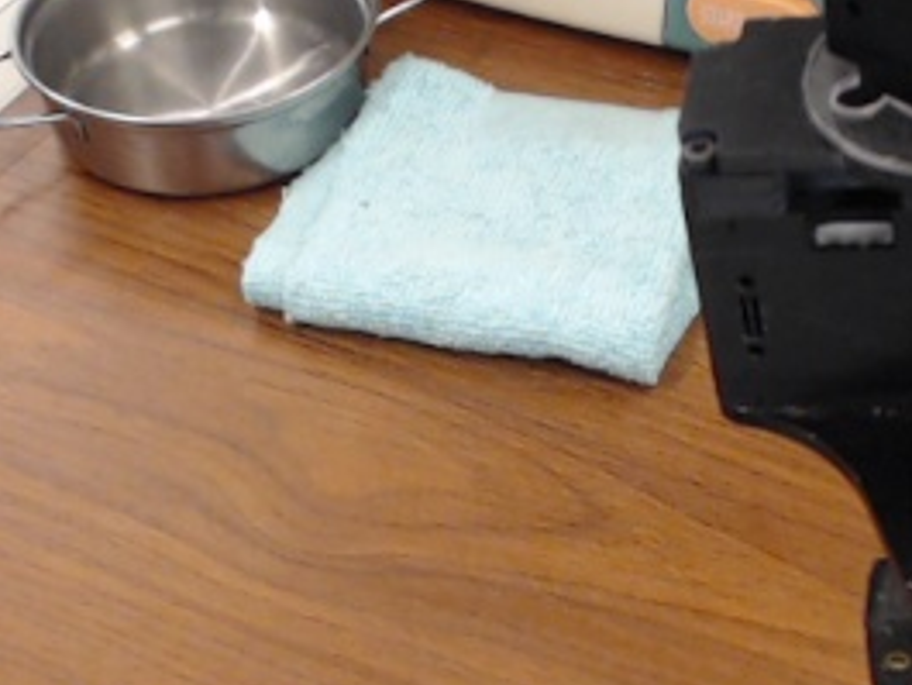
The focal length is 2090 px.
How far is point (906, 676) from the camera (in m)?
0.280
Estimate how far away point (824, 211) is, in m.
0.257
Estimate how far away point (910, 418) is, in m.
0.278
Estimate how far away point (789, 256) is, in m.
0.263
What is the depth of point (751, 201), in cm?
25.7
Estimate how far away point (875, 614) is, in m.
0.276
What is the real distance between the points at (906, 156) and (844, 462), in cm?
4.7
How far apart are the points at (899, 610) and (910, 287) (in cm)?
4.3
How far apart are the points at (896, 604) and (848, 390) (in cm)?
2.9
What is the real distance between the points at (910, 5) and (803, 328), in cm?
4.8
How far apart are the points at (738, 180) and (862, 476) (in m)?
0.043
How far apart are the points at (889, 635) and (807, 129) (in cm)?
6.7
